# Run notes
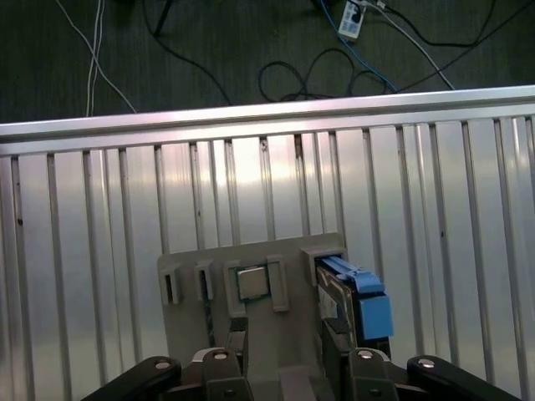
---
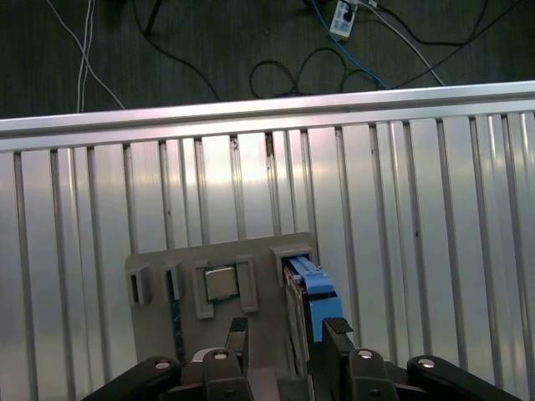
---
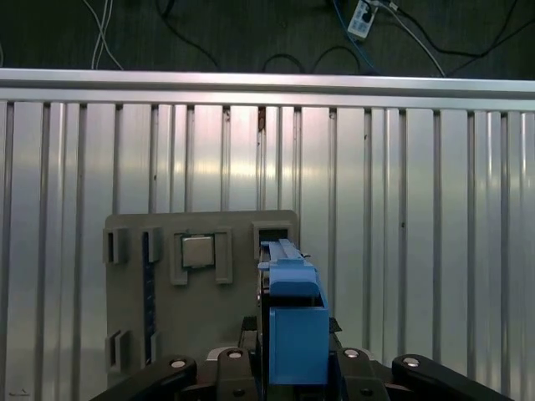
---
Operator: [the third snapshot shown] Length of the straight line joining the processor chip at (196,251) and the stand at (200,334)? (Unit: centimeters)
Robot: 9.1 centimetres.
